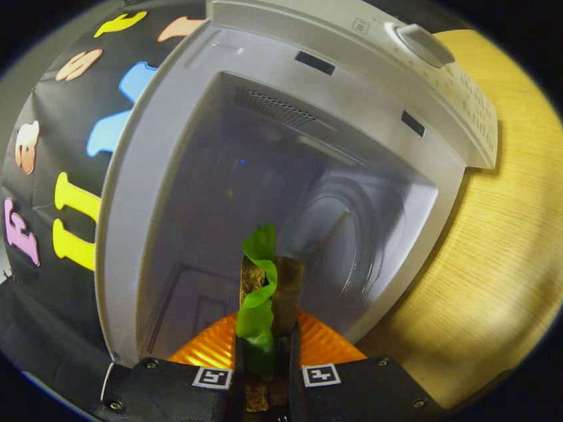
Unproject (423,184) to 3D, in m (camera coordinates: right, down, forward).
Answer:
(0.113, -0.026, 0.146)

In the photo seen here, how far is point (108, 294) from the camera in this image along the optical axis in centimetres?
9.9

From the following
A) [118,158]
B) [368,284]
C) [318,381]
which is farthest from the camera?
[368,284]

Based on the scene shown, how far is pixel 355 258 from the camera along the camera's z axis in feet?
0.610

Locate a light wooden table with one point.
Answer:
(514, 244)

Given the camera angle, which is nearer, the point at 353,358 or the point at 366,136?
the point at 353,358

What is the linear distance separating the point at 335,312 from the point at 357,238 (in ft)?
0.268

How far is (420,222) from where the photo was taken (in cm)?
14.0

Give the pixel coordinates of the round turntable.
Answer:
(341, 237)

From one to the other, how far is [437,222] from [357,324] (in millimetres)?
115

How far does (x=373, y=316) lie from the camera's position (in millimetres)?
151

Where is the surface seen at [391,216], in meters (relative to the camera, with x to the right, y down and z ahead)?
(0.094, 0.004, 0.168)

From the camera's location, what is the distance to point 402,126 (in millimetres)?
117

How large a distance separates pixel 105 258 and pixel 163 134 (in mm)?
88

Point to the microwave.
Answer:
(301,144)

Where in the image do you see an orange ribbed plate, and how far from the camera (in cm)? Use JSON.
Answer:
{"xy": [324, 343], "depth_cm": 8.8}

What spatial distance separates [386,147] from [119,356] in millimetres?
295

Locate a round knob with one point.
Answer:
(424,44)

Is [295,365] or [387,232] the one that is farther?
[387,232]

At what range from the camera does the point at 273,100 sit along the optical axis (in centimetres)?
12.0

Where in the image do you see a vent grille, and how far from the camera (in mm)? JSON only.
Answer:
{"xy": [278, 109], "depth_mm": 135}

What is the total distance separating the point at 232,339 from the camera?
91 millimetres

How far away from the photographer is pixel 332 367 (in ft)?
0.204
